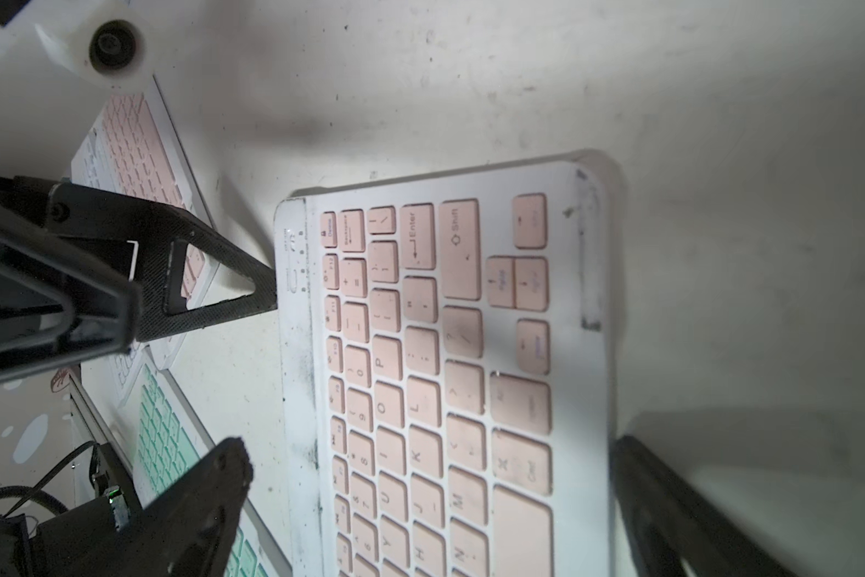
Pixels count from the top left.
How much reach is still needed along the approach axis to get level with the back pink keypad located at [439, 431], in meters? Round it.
0.03 m.
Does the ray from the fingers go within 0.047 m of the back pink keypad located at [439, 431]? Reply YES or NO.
YES
